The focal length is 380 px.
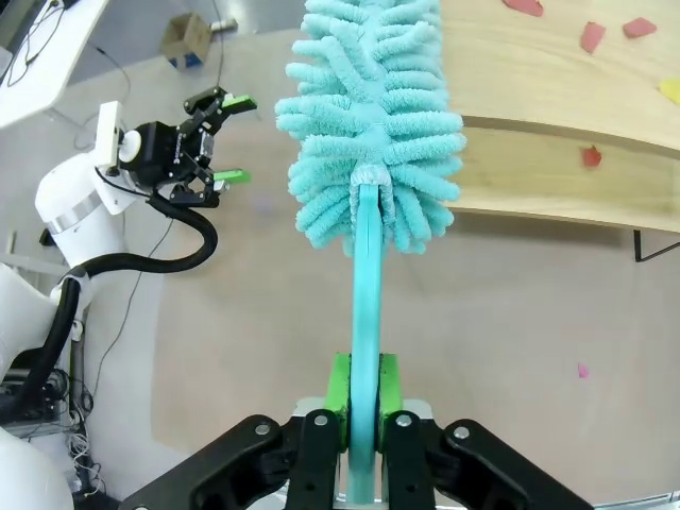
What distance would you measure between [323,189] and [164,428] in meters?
0.640

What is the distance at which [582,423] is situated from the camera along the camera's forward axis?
45.5 cm

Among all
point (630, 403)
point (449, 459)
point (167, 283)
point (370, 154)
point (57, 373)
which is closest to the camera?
point (449, 459)

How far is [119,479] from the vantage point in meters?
1.569

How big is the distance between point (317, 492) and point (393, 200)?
3.84 inches

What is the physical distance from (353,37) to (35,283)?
256.9cm

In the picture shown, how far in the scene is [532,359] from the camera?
0.492m

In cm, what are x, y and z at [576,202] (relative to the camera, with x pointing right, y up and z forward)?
(26.2, 6.8, 36.4)

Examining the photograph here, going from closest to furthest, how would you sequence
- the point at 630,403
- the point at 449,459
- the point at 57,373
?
1. the point at 449,459
2. the point at 630,403
3. the point at 57,373

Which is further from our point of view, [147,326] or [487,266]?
[147,326]

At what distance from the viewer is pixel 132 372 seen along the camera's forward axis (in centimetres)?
163.1

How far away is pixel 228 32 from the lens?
6.007ft

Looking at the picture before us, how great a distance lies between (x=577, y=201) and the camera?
1.193 ft

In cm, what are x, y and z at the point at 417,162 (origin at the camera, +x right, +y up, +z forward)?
(2.8, 3.7, 13.3)

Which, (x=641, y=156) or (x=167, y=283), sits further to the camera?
(x=167, y=283)

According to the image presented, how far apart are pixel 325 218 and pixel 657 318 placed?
601mm

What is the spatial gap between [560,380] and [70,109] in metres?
2.977

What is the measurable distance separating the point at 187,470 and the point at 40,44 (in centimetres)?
174.6

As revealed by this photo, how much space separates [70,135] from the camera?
6.625ft

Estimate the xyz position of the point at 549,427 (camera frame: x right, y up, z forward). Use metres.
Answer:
(0.308, -0.240, 0.467)

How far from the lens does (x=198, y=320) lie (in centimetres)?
61.2

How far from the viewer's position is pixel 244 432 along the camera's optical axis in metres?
0.099

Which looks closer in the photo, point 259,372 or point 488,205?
point 488,205
